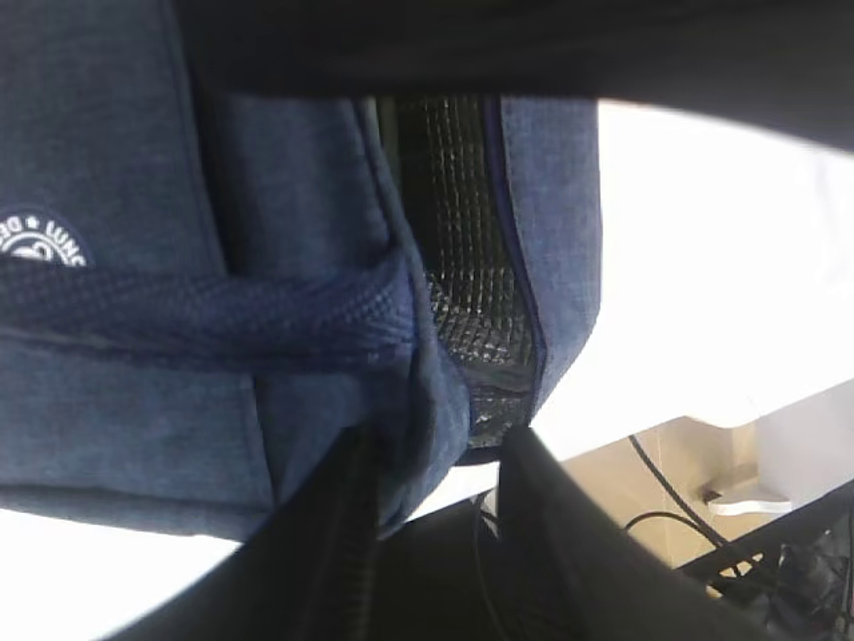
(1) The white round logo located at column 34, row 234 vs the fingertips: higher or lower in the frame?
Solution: higher
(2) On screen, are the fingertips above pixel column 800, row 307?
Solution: no
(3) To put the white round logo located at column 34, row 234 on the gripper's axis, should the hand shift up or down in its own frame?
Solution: up
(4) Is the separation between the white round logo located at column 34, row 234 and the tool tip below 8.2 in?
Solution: yes
